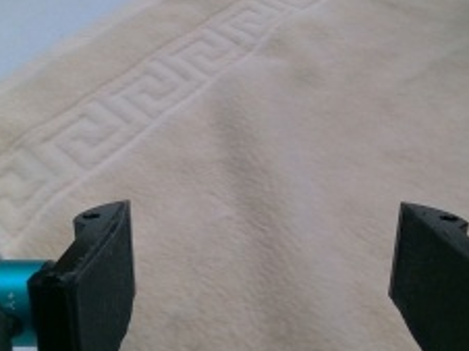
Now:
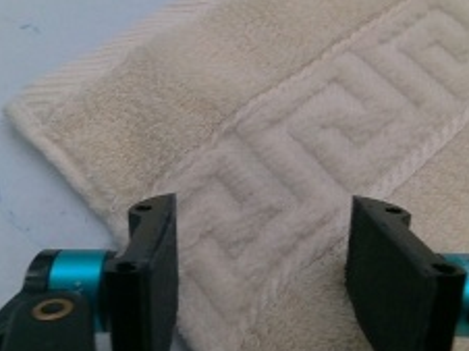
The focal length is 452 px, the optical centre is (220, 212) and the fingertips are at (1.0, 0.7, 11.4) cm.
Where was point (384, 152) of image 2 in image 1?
[107, 147]
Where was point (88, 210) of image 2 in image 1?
out of view
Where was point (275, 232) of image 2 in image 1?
[41, 191]
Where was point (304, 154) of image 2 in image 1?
[61, 153]
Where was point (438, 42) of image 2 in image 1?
[145, 91]
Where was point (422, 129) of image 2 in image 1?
[129, 134]
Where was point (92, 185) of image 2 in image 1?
out of view
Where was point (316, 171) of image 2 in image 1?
[67, 160]
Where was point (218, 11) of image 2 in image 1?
[19, 86]
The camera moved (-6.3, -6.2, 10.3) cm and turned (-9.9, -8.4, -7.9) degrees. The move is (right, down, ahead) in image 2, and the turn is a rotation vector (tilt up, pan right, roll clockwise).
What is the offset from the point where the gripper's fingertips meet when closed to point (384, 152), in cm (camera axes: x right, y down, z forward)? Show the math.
In image 1: (107, 147)
Lens distortion: small
Corrected for the turn = (107, 147) rotated by (9.9, 8.4, 7.9) degrees = (188, 56)
Parallax in x = 188 − 384 = -196 px
Pixels from centre = 188 − 220 = -32 px
Depth = (focal length × move right − pixels from centre × move ahead) / parallax = (452 × (-6.3) − (-32) × 10.3) / (-196) = (-2847.6 − (-329.6)) / (-196) = -2518 / (-196) = 12.8 cm
Right of the camera = (x − centre x) × depth / focal length = (384 − 220) × 12.8 / 452 = 4.6 cm
Down from the camera = (y − centre y) × depth / focal length = (152 − 212) × 12.8 / 452 = -1.7 cm
From the fingertips = (right, down, depth) − fingertips = (4.6, -1.7, 12.8) − (1.0, 0.7, 11.4) = (3.6, -2.4, 1.4) cm
Would the fingertips close on that exact spot? no
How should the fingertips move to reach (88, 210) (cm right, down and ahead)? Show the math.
In image 1: out of view, so can't triangulate
Depth ≈ 12.1 cm
Right of the camera = (x − centre x) × depth / focal length = (88 − 220) × 12.1 / 452 = -3.5 cm
Down from the camera = (y − centre y) × depth / focal length = (210 − 212) × 12.1 / 452 = -0.1 cm
From the fingertips = (right, down, depth) − fingertips = (-3.5, -0.1, 12.1) − (1.0, 0.7, 11.4) = (-4.5, -0.8, 0.7) cm
Would the fingertips close on that exact spot? maybe
